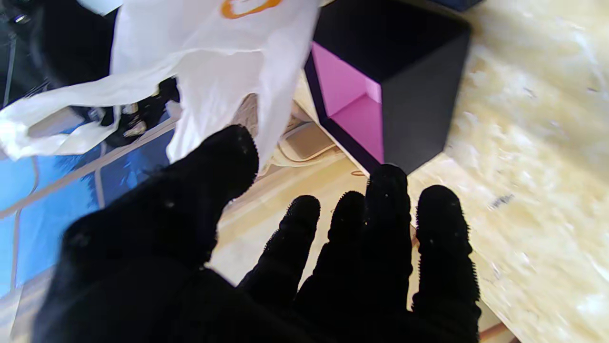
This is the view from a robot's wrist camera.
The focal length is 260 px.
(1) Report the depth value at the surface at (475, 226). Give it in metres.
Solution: Somewhere near 0.293 metres.
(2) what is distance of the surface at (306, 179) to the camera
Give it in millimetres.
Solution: Somewhere near 582 millimetres.
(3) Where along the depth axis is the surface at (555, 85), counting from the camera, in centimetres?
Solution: Close to 14.4 centimetres.
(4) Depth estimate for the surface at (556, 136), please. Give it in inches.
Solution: 6.3 inches from the camera.
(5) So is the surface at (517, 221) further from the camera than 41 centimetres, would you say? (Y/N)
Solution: N.
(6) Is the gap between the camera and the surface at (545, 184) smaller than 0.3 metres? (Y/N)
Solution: Y.
